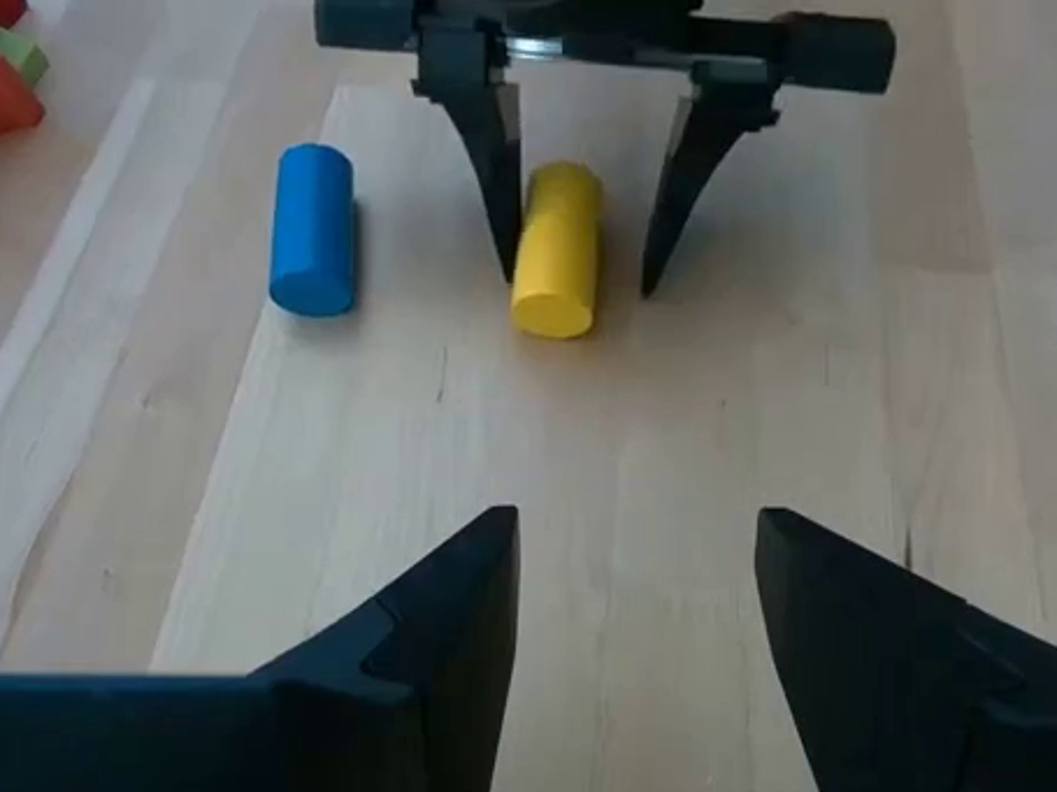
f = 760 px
> The blue cylinder at (314, 228) less wide than 6 cm? Write 1 for yes and 0 for no.
1
> what length is the blue cylinder at (314, 228)
Give it in centimetres.
around 6.6 cm
